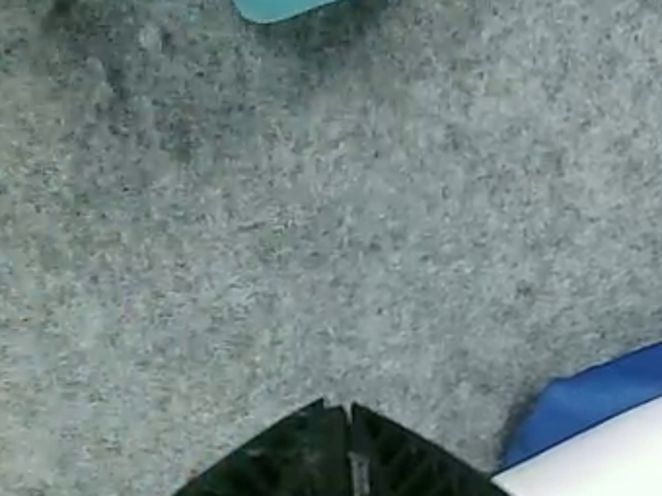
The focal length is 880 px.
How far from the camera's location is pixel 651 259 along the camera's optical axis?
248 millimetres

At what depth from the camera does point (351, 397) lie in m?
0.243

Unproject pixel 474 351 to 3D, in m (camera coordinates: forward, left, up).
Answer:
(0.245, -0.040, -0.029)

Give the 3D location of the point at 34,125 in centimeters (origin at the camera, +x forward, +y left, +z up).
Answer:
(21.7, 6.9, 2.8)

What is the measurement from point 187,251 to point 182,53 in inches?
1.89

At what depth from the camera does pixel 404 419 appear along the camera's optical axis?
0.809 ft

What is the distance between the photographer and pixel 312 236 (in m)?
0.230

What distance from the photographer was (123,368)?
9.14 inches

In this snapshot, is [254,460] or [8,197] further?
[8,197]

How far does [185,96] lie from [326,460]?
0.122 metres

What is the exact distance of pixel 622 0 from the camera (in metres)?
0.231

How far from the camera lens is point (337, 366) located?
0.240 metres

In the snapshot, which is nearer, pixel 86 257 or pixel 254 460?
pixel 254 460

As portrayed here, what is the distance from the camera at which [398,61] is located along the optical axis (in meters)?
0.226

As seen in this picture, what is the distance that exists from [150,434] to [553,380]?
0.111 meters

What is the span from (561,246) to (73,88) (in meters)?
0.132

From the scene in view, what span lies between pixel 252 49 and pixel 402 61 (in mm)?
37

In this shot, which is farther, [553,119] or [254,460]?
[553,119]

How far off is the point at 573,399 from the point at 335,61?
108mm

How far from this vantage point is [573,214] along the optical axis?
0.241 metres

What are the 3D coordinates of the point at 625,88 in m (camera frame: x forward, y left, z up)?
(0.236, -0.079, 0.043)
